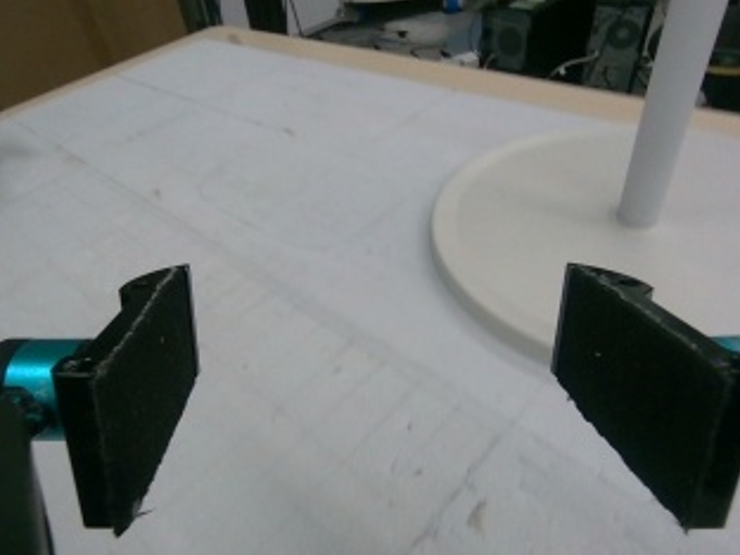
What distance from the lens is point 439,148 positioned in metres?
0.374

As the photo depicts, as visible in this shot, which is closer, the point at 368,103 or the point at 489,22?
the point at 368,103

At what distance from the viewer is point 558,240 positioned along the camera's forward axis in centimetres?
26.8

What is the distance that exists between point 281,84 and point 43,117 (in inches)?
10.19

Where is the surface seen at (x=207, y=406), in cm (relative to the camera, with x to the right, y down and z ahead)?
(-7.2, 5.7, 22.3)

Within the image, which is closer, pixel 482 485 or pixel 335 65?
pixel 482 485

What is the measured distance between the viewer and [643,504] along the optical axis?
18.0cm

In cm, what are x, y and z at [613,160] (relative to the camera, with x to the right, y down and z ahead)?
(14.3, -7.0, 31.9)

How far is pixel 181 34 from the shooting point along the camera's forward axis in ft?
6.259

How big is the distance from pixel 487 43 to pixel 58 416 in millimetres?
1839

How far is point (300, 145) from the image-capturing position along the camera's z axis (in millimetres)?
401

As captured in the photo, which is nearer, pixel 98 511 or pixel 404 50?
pixel 98 511

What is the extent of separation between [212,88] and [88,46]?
152.9 cm

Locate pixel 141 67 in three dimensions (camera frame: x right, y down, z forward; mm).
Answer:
(-280, -257, 604)

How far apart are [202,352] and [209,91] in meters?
0.363

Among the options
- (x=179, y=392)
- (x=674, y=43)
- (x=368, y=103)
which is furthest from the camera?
(x=368, y=103)

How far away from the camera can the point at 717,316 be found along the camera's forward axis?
0.222 m

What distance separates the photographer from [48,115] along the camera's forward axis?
1.711 feet

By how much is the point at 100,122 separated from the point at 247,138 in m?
0.184

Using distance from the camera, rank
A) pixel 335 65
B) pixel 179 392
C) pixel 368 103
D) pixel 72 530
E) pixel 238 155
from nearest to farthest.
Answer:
pixel 179 392 → pixel 72 530 → pixel 238 155 → pixel 368 103 → pixel 335 65

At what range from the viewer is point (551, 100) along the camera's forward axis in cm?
43.8

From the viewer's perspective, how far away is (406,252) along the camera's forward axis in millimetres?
290

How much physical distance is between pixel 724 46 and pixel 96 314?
110.5cm
